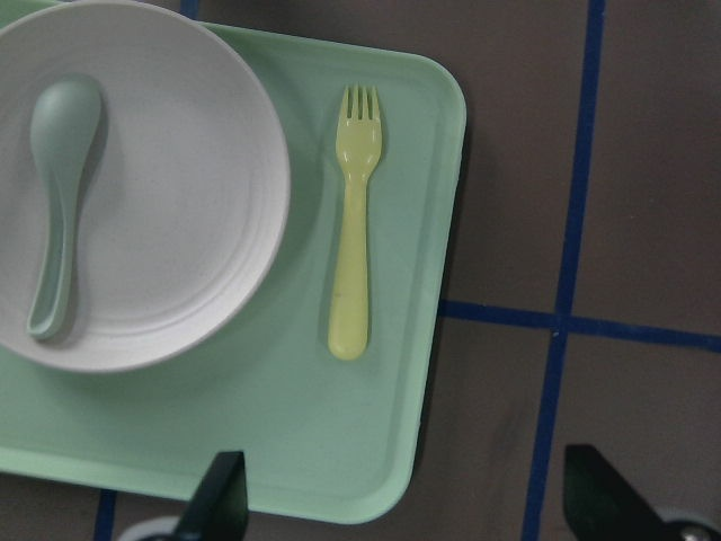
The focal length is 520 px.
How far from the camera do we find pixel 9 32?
0.266 m

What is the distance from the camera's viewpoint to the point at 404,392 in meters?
0.293

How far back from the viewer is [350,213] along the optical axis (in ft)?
0.964

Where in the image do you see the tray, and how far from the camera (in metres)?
(282, 428), 0.293 metres

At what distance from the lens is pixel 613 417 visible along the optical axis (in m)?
0.296

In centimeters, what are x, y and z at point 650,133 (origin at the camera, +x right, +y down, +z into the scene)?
(16.7, -8.0, 30.2)

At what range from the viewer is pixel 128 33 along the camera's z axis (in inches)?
10.86

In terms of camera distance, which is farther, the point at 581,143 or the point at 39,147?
the point at 581,143

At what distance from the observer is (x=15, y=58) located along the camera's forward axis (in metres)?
0.274

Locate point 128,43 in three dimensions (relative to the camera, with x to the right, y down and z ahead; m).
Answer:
(-0.125, -0.122, 0.279)

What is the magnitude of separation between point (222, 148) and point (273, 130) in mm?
35

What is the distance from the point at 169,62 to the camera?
282 mm

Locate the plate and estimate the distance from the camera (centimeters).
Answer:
[169,225], 29.1 centimeters

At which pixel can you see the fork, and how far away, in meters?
(352,220), 0.294 meters

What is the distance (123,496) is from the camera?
292 mm

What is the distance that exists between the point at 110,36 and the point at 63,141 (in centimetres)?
6.1

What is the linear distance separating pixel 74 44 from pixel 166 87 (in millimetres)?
50

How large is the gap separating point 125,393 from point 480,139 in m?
0.248
